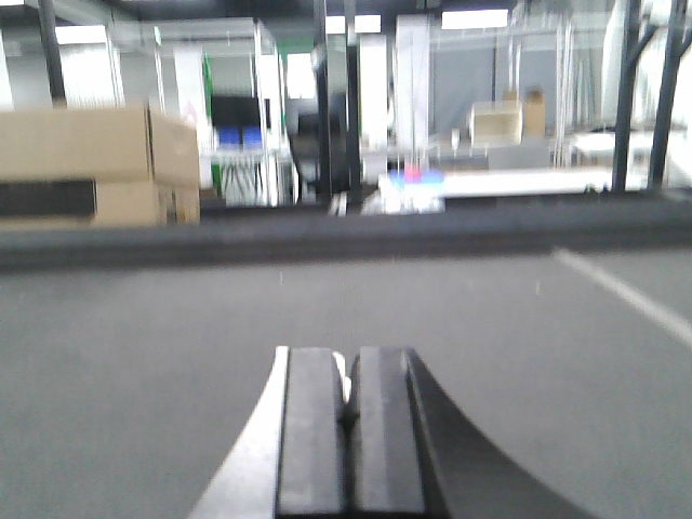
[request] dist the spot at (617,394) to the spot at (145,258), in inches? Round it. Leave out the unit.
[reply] 32
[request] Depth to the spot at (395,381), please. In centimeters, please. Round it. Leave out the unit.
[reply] 10
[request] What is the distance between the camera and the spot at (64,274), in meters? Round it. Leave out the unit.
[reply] 0.96
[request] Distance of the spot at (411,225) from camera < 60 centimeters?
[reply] no
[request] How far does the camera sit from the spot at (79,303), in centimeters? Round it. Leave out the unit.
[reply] 80
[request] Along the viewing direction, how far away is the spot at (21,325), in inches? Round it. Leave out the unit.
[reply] 28
